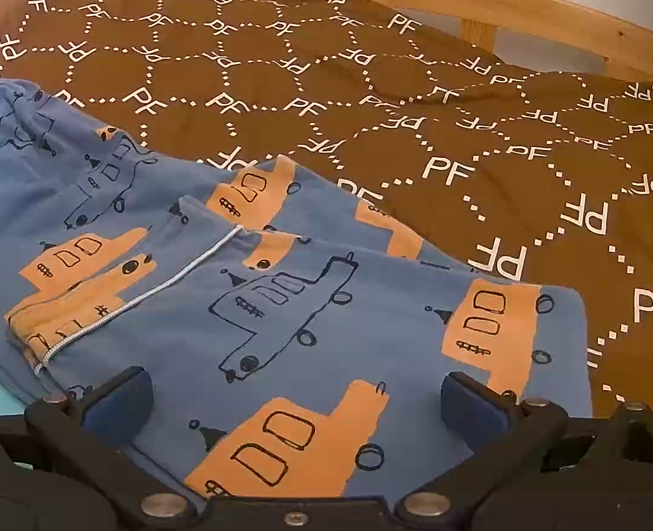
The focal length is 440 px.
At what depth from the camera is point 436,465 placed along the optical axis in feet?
0.444

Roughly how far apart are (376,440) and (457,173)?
207 mm

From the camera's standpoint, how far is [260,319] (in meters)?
0.192

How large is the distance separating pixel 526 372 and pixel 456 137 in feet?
0.703

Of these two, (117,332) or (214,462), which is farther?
(117,332)

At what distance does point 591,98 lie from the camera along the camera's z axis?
0.387 metres

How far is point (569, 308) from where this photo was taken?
7.76 inches

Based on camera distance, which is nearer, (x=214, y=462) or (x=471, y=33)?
(x=214, y=462)

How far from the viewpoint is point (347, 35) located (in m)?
0.459

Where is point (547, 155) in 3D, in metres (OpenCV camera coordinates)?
(0.163, -0.080, 0.296)

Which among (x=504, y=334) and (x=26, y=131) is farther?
(x=26, y=131)

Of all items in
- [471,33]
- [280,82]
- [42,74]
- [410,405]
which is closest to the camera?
[410,405]

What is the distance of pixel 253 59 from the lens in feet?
1.382

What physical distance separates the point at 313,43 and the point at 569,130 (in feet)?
0.918

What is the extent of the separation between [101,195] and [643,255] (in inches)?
13.71

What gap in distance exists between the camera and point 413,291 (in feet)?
0.725

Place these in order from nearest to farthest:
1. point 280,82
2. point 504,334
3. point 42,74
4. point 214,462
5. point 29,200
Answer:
point 214,462
point 504,334
point 29,200
point 42,74
point 280,82

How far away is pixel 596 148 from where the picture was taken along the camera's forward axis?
1.005ft

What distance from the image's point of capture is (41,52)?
323mm

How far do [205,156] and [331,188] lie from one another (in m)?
0.109

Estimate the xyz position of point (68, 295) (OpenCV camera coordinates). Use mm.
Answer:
(-124, 14, 192)

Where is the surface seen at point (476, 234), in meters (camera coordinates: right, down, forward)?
(0.091, -0.018, 0.263)

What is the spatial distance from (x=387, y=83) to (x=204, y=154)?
0.689 ft
